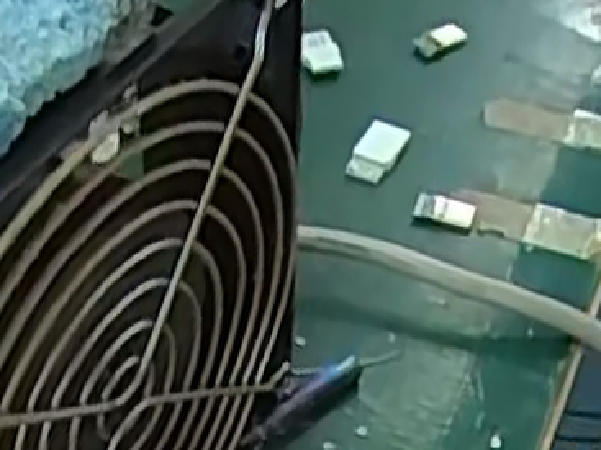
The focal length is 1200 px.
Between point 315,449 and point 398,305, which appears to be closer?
point 315,449

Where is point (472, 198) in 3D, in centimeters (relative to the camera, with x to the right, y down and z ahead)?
(4.7, -0.7, 33.2)

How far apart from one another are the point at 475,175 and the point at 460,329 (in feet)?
0.182

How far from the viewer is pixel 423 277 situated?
0.300 metres

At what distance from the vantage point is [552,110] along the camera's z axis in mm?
364

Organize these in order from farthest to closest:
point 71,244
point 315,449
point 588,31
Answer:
point 588,31
point 315,449
point 71,244

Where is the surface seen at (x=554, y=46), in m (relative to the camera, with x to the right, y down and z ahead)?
(0.078, -0.055, 0.383)

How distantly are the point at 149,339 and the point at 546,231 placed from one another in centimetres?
15.0

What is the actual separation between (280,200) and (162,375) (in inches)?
1.64

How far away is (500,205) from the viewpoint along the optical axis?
13.00 inches

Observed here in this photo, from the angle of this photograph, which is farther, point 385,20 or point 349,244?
point 385,20

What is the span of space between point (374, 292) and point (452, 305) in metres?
0.020

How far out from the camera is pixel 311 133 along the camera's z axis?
1.157 feet

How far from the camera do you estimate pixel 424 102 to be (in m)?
0.365

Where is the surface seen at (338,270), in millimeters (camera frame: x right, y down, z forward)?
(9, 12, 304)

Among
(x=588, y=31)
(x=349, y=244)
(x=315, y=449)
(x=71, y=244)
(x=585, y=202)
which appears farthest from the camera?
(x=588, y=31)

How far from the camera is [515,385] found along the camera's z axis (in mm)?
289

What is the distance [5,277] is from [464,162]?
0.206 metres

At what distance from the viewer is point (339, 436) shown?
276 mm

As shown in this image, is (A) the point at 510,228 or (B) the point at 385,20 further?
(B) the point at 385,20

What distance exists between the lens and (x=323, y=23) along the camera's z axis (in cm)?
38.7

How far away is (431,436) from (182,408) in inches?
2.83

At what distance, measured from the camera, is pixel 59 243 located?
170 millimetres
